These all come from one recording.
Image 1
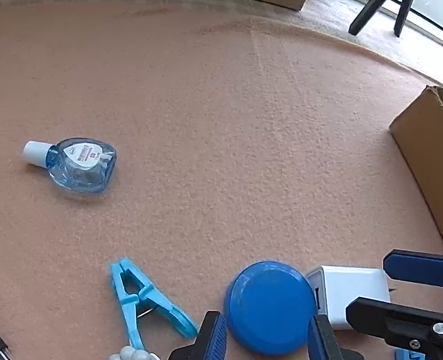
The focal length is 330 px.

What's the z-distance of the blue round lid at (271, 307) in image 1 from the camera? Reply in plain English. The blue round lid at (271, 307) in image 1 lies at roughly 152mm from the camera.
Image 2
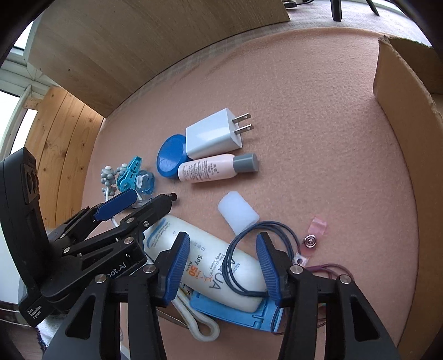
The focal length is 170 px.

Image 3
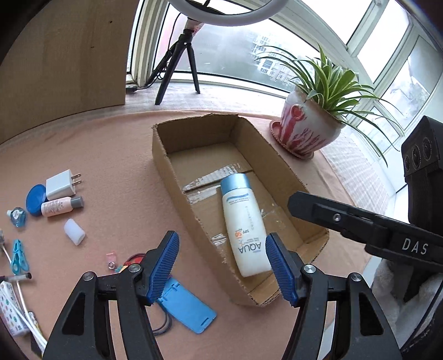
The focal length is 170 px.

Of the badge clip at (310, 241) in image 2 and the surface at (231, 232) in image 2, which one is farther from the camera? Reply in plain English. Measured from the camera, the farther of the surface at (231, 232) in image 2 and the badge clip at (310, 241) in image 2 is the surface at (231, 232) in image 2.
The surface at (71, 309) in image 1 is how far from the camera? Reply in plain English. The distance between the lens and the surface at (71, 309) in image 1 is 138mm.
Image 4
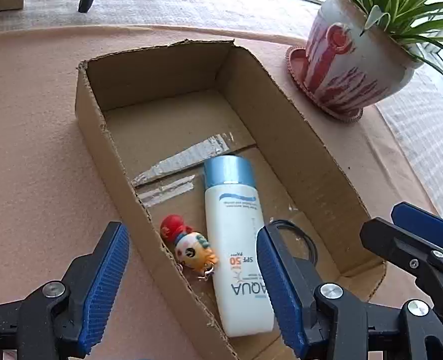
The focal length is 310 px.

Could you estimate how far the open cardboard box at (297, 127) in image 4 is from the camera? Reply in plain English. The estimated depth of the open cardboard box at (297, 127) in image 4 from the camera is 275mm.
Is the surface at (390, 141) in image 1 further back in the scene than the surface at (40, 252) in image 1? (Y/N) Y
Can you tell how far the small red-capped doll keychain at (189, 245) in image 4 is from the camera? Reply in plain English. The photo places the small red-capped doll keychain at (189, 245) in image 4 at a depth of 208mm.
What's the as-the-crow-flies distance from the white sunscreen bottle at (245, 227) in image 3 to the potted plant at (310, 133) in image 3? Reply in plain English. Straight-line distance, the white sunscreen bottle at (245, 227) in image 3 to the potted plant at (310, 133) in image 3: 262mm.
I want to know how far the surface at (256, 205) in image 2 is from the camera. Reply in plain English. The photo places the surface at (256, 205) in image 2 at a depth of 129mm.
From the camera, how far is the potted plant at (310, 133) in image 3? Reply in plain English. The potted plant at (310, 133) in image 3 sits 320mm from the camera.
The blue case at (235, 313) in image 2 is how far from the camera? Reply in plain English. The scene depth at the blue case at (235, 313) in image 2 is 102mm.
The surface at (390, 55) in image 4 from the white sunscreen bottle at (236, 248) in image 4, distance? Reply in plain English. Going straight from the surface at (390, 55) in image 4 to the white sunscreen bottle at (236, 248) in image 4 covers 279mm.
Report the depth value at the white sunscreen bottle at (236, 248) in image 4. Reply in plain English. The white sunscreen bottle at (236, 248) in image 4 appears at a camera distance of 212mm.
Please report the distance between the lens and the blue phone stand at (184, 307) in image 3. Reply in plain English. In camera coordinates, the blue phone stand at (184, 307) in image 3 has a depth of 154mm.
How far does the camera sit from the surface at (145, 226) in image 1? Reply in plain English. The camera sees the surface at (145, 226) in image 1 at a depth of 171mm.
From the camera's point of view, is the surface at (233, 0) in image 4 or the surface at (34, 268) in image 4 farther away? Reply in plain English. Of the two, the surface at (34, 268) in image 4 and the surface at (233, 0) in image 4, the farther is the surface at (233, 0) in image 4.
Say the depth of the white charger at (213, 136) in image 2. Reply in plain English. The white charger at (213, 136) in image 2 sits 135mm from the camera.
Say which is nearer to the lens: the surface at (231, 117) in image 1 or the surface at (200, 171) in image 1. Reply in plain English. When the surface at (231, 117) in image 1 and the surface at (200, 171) in image 1 are compared by distance to the camera, the closer is the surface at (200, 171) in image 1.
